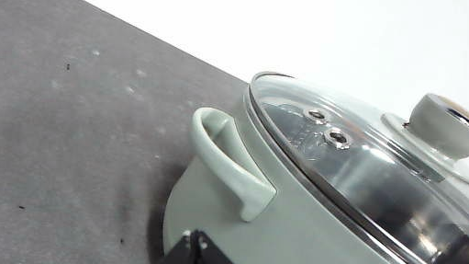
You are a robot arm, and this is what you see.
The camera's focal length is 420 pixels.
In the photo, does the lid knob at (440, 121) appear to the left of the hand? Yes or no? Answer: no
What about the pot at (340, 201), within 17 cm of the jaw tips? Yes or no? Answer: yes
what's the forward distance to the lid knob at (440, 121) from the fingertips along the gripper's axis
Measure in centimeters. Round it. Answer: 13 cm
